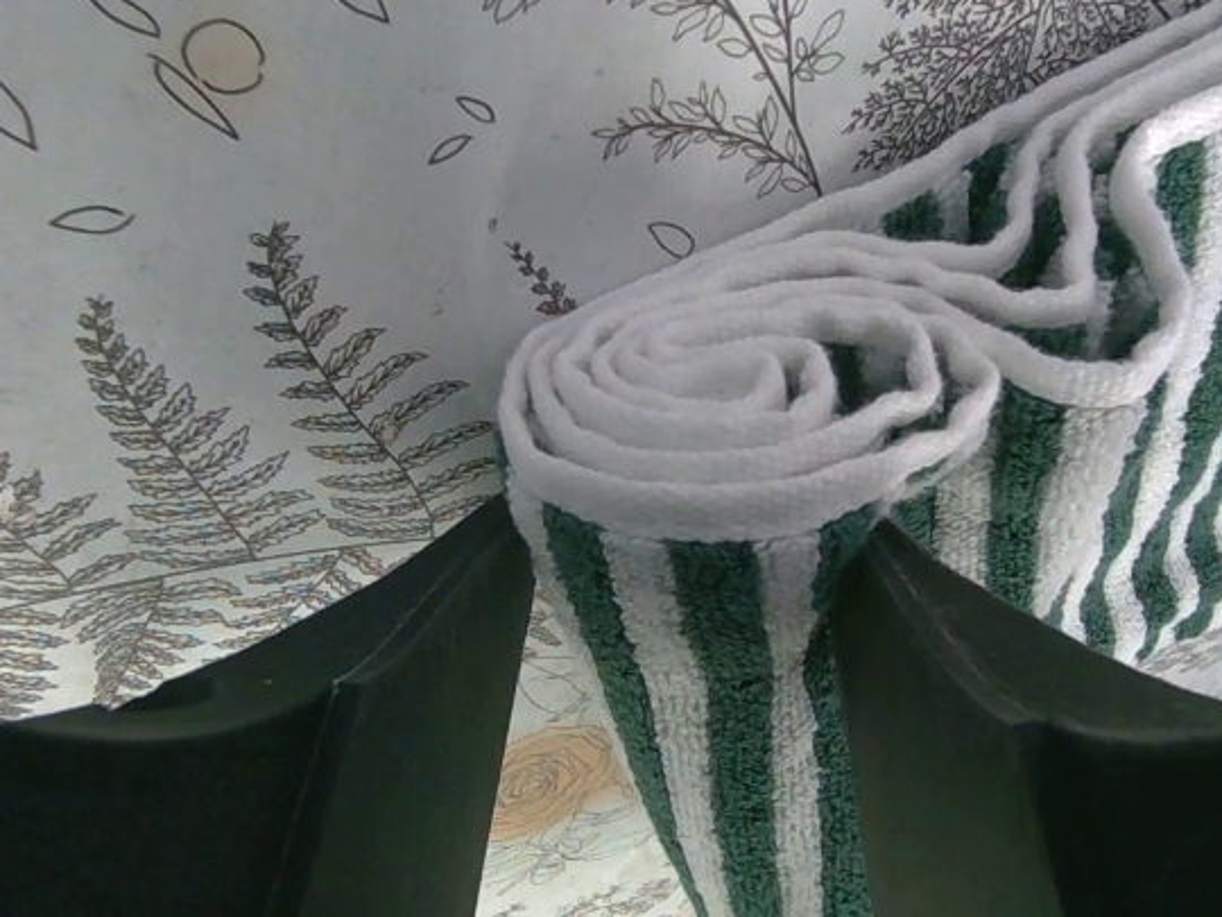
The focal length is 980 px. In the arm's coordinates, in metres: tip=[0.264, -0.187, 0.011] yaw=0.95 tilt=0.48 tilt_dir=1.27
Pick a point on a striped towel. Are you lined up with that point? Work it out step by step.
Striped towel: pixel (1143, 349)
Going straight down, the gripper lands at: (675, 511)
Error right in the picture ≈ 0.066 m
Error up in the picture ≈ 0.023 m
Picture right, in the arm's axes = (cos(yaw), sin(yaw)) = (cos(0.95), sin(0.95)) = (0.582, 0.813)
Picture up, in the arm's axes = (-sin(yaw), cos(yaw)) = (-0.813, 0.582)
Move = error right × picture right + error up × picture up = 0.066 × (0.582, 0.813) + 0.023 × (-0.813, 0.582) = (0.020, 0.067) m
Goal = tip + move = (0.264, -0.187) + (0.020, 0.067) = (0.284, -0.120) m
Length of the move = √(0.020² + 0.067²) = 0.070 m
Lined up (within 0.02 m)? 0.070 ≥ 0.02, so no
